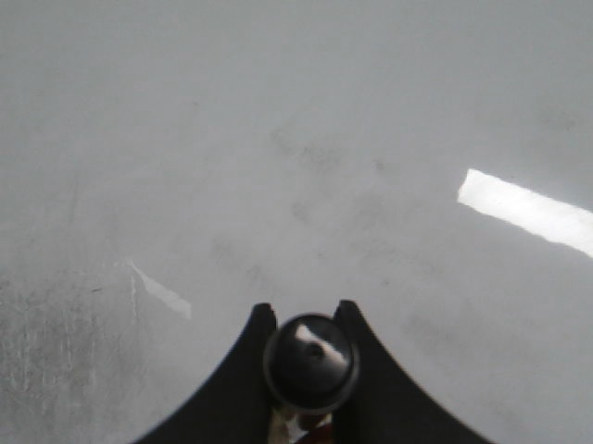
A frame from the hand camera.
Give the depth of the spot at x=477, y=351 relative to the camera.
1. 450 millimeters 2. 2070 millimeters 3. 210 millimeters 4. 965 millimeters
3
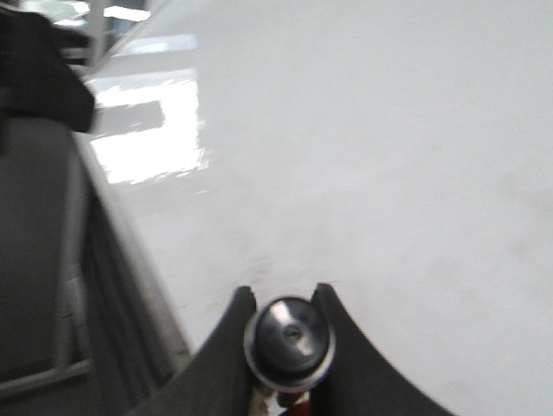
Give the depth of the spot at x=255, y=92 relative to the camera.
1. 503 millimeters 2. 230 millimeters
1
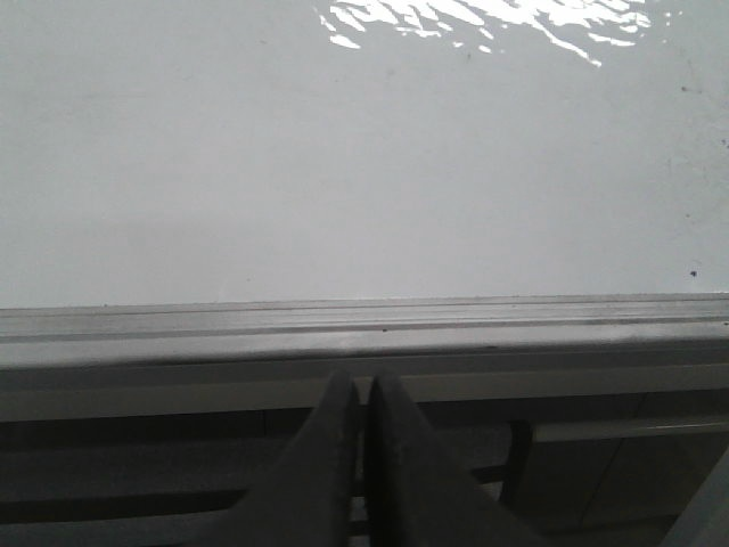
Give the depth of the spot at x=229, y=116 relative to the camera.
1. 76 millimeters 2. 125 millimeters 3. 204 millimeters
3
